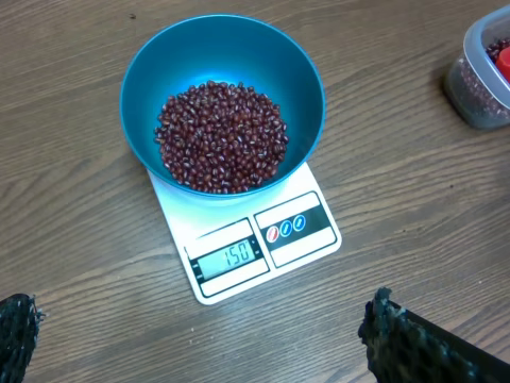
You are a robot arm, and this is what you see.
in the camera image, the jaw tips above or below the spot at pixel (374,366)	above
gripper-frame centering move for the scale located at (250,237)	right 0.04 m; down 0.11 m
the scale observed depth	0.33 m
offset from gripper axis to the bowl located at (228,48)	right 0.02 m; up 0.05 m
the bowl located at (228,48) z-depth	0.33 m
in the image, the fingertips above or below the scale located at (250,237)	below
